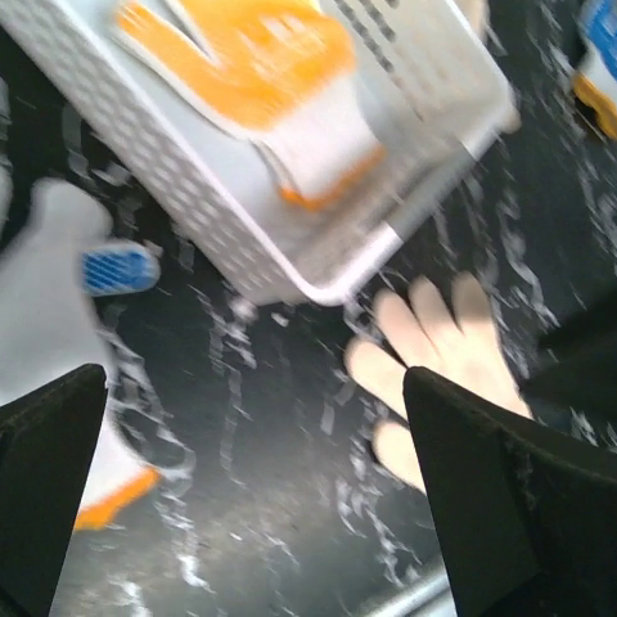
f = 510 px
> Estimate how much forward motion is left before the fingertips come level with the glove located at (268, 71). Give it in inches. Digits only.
9.2
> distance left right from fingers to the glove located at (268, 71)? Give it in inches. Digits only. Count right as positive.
0.2
